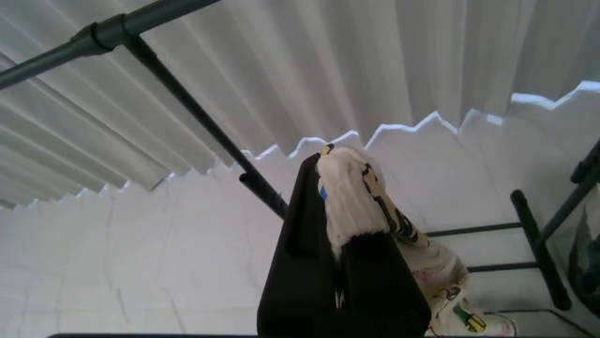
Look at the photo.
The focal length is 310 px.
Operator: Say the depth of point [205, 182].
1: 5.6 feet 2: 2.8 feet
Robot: 1
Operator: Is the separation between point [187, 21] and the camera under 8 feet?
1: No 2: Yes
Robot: 2
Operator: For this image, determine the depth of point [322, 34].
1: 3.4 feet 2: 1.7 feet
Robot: 1
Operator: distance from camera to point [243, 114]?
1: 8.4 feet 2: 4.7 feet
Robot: 2
